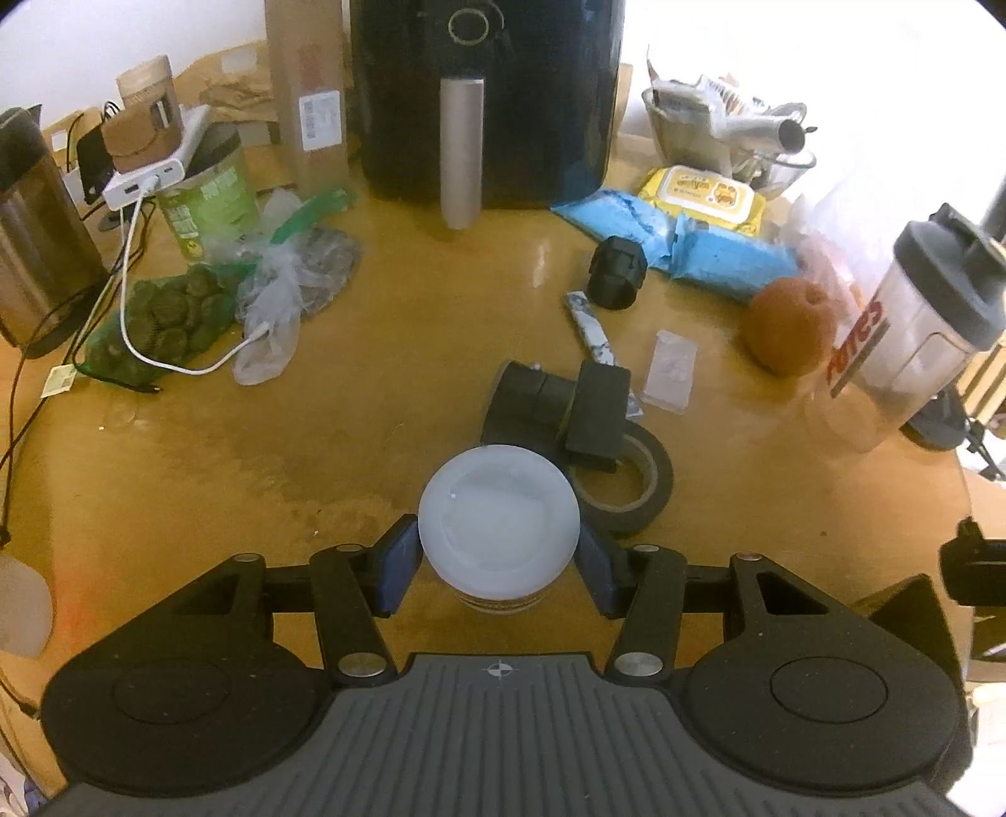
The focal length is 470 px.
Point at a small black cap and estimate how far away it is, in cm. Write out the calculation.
Position in the image: (618, 274)
Edges: (589, 265), (643, 283)
Apparent size = √((643 − 589)² + (283 − 265)²) = 57 px
Real size ≈ 4.3 cm
Depth = focal length × real size ÷ apparent size = 470 × 4.3 ÷ 57 = 35.5 cm
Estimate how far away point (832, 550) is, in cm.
24.9
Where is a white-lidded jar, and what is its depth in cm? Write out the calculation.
Position in the image: (498, 513)
Edges: (418, 526), (580, 520)
Apparent size = √((580 − 418)² + (526 − 520)²) = 162 px
Real size ≈ 5.3 cm
Depth = focal length × real size ÷ apparent size = 470 × 5.3 ÷ 162 = 15.4 cm
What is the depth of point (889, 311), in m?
0.203
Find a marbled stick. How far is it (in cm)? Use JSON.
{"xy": [595, 327], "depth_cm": 33.2}
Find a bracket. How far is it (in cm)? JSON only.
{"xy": [554, 403], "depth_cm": 24.0}
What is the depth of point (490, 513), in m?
0.153
